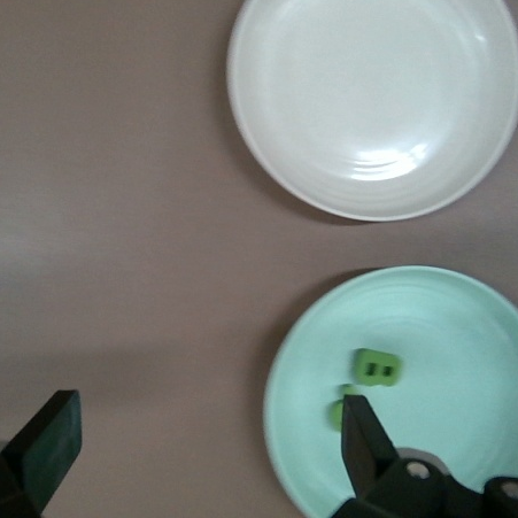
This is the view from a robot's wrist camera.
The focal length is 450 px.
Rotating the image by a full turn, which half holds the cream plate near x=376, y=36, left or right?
right
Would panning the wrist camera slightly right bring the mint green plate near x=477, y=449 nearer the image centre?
yes
